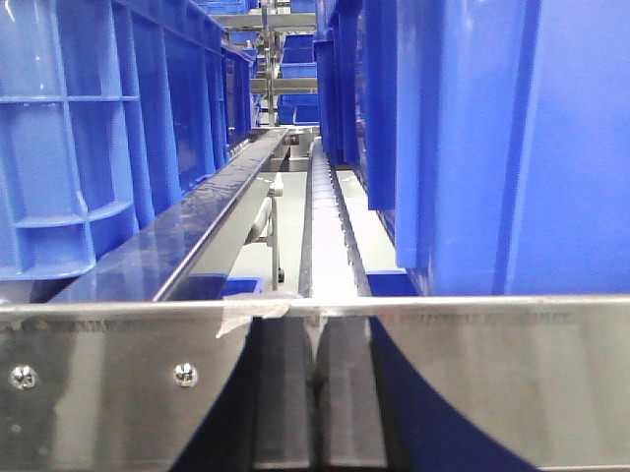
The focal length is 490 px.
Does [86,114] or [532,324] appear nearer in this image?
[532,324]

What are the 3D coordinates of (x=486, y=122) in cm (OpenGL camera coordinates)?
(6.4, 3.6, -18.0)

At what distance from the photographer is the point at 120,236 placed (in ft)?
0.887

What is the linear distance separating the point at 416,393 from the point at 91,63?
0.226m

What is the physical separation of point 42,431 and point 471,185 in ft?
0.601

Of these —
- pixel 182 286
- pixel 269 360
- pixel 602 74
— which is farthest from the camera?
pixel 182 286

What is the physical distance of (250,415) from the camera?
0.077 m

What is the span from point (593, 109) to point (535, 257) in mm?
58

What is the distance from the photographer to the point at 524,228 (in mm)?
188

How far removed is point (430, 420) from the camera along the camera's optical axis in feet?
0.239

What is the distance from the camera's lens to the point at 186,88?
1.336ft

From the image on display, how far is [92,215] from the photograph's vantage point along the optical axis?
226 mm

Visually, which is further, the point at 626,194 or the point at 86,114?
the point at 86,114

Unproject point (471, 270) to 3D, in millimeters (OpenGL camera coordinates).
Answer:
(63, -21, -196)

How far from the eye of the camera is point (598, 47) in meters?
0.169

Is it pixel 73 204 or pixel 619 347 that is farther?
pixel 73 204

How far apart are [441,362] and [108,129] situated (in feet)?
0.674

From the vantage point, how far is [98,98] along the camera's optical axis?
250 mm

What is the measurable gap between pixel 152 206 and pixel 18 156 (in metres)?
0.106

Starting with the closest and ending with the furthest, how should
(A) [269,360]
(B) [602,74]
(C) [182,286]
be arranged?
(A) [269,360] < (B) [602,74] < (C) [182,286]

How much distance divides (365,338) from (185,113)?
13.61 inches

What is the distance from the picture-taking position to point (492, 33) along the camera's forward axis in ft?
0.559

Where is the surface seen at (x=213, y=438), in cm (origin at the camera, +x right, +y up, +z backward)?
(-1.5, -3.2, -7.2)
